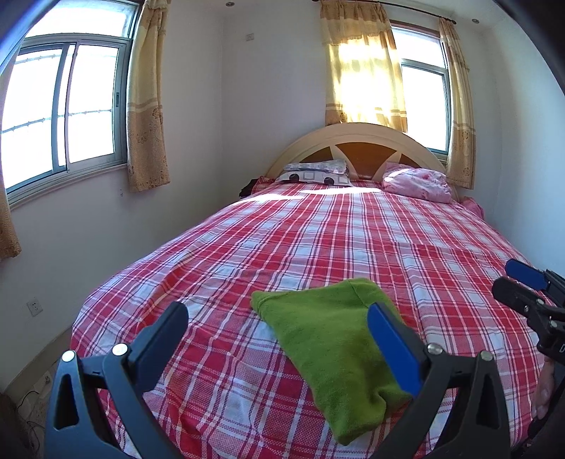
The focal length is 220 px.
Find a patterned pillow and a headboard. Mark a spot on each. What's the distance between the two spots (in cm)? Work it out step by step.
Patterned pillow: at (293, 176), depth: about 161.1 cm
Headboard: at (366, 145), depth: about 163.6 cm
Gap in the image plane: about 72.7 cm
Depth gap = 163.6 - 161.1 = 2.5 cm
Distance = sqrt(gap in the image plane^2 + depth gap^2) = sqrt(72.7^2 + 2.5^2) = 72.7 cm
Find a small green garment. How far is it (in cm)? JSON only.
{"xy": [320, 329], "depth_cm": 26.8}
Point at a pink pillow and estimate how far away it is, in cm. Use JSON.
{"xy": [422, 184], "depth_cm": 126.2}
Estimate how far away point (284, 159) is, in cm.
192.5
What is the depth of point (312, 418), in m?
0.201
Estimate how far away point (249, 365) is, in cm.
28.0
